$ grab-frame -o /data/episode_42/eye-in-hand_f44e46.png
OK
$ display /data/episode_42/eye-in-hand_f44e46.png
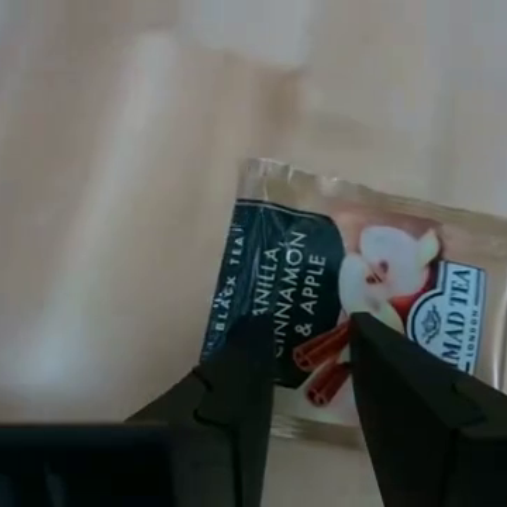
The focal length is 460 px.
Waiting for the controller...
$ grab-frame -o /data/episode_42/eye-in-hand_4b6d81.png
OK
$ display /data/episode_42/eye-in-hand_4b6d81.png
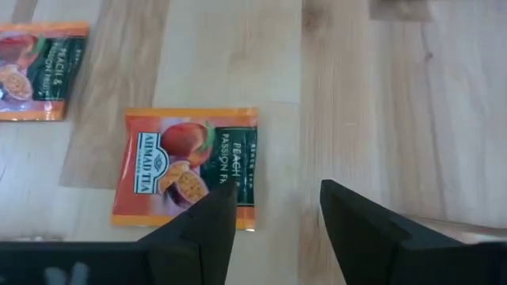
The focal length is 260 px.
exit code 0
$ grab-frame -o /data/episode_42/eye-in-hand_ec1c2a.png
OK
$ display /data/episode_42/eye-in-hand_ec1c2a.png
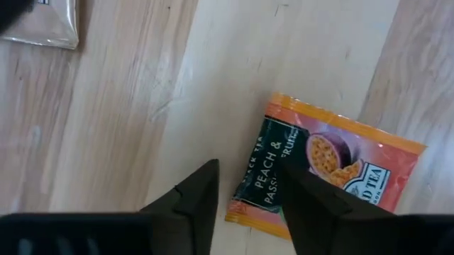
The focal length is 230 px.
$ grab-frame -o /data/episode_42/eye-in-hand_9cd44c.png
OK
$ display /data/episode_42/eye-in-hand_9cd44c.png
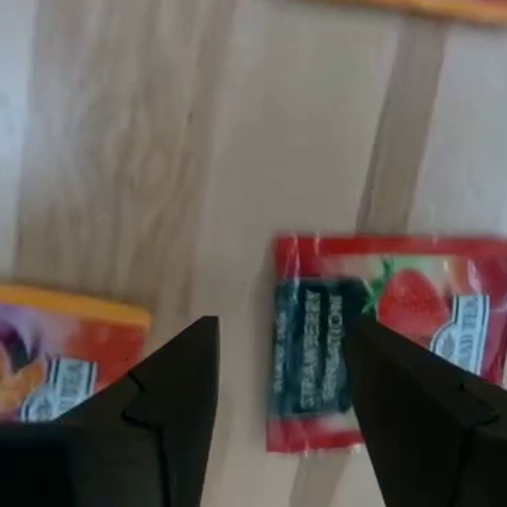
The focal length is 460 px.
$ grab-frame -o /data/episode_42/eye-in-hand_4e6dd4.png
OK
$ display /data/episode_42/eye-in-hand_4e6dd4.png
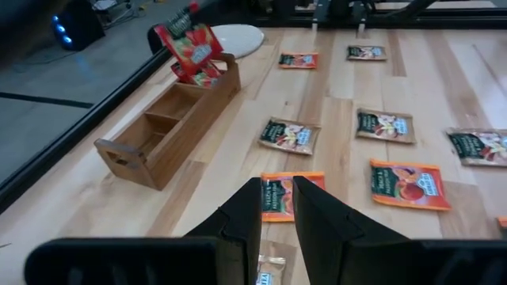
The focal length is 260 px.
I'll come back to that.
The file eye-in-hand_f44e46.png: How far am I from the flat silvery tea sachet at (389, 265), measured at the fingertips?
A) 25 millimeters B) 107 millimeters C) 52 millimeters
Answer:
A
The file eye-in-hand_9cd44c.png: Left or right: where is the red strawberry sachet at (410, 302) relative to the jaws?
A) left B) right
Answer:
B
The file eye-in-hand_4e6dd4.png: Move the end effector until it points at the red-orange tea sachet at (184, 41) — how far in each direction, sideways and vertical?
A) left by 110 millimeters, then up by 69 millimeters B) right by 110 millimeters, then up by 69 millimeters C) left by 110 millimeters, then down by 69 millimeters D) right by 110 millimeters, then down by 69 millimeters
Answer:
A
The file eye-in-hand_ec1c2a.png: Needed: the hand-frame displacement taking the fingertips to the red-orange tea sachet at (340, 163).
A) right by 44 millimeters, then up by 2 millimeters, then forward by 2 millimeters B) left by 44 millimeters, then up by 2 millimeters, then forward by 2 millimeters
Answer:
A
